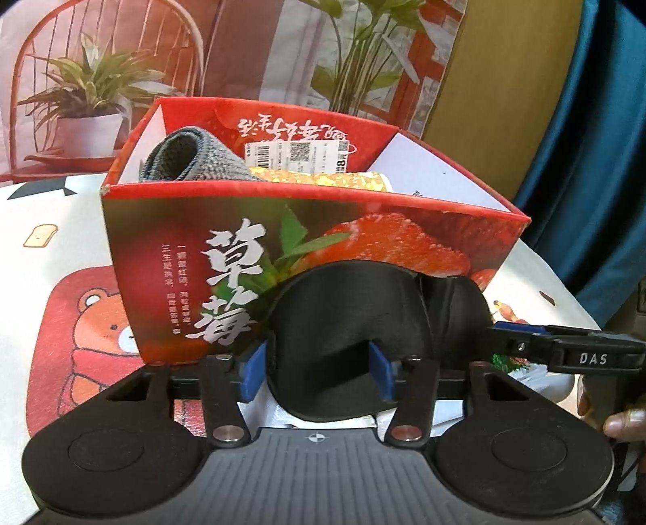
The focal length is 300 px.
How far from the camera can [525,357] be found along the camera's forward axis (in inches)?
6.73

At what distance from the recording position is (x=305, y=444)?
0.06m

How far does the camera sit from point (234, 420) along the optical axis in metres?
0.06

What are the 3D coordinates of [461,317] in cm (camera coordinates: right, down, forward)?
(10.0, 3.2, 19.2)

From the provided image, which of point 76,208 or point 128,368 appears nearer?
point 128,368

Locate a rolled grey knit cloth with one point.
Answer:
(189,157)

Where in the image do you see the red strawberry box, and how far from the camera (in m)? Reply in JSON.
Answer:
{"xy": [307, 259], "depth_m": 0.157}

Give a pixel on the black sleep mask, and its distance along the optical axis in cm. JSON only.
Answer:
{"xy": [334, 323], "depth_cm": 15.1}

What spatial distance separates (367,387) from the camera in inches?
6.27

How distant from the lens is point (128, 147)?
13.8cm

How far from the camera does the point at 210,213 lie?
0.12 metres

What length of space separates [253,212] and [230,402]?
3.23 inches

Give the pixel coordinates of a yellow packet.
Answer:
(323, 179)

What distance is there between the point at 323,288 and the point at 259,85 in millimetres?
498

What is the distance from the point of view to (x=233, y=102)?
28.1cm

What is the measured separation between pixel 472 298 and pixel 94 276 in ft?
1.03

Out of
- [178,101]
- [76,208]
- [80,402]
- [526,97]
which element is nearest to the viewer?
[80,402]

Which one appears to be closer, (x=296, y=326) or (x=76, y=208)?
(x=296, y=326)

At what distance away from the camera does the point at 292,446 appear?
56 millimetres

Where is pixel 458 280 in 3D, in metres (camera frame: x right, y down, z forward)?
(0.102, 0.007, 0.202)

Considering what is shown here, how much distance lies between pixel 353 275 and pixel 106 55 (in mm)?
567
